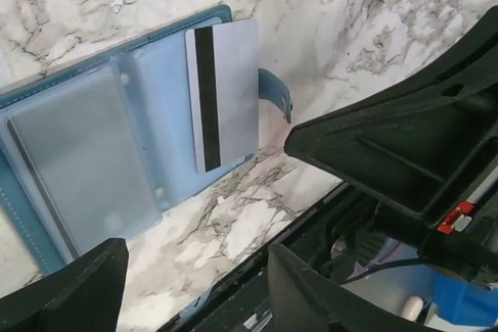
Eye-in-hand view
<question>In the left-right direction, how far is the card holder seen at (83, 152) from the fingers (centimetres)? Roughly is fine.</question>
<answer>6 cm to the left.</answer>
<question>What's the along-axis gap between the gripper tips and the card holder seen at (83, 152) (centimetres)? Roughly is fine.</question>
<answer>6 cm.</answer>
